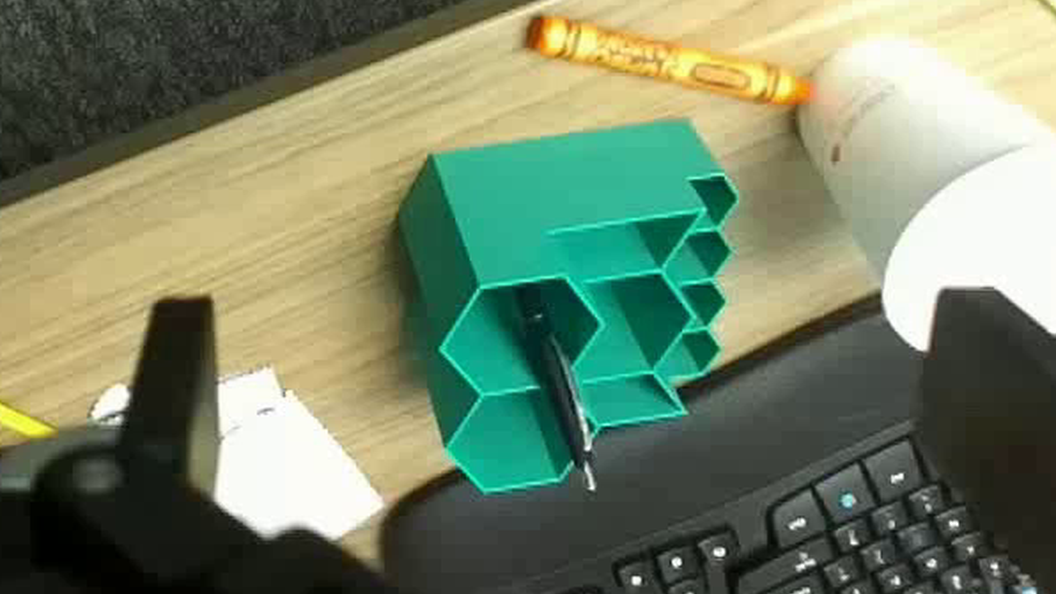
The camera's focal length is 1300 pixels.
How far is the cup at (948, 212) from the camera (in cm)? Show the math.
True size ≈ 8.9 cm
Endpoints: (888, 317), (1013, 101)
Apparent size = √((1013 - 888)² + (317 - 101)²) = 250 px
Distance from the camera = focal length × true size / apparent size = 1300 × 8.9 / 250 = 46.3 cm
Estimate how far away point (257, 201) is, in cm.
53.8
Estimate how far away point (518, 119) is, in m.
0.532
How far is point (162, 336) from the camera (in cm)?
14.5
